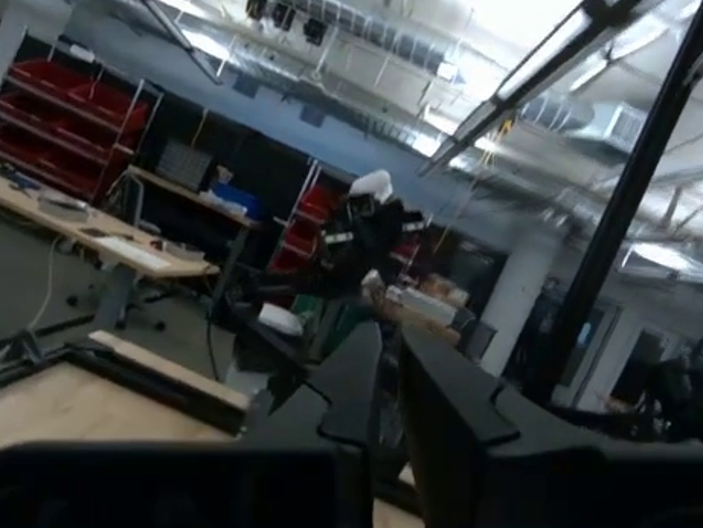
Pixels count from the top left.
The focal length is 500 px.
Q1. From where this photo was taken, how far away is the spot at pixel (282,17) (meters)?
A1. 4.111 m

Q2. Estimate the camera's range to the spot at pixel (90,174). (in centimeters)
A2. 458.7 cm

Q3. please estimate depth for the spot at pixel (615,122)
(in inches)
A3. 123.9 in

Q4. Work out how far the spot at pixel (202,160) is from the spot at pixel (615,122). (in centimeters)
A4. 332.1 cm

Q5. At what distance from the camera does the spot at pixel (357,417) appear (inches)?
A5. 2.6 in

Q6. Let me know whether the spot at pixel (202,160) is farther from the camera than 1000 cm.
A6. no

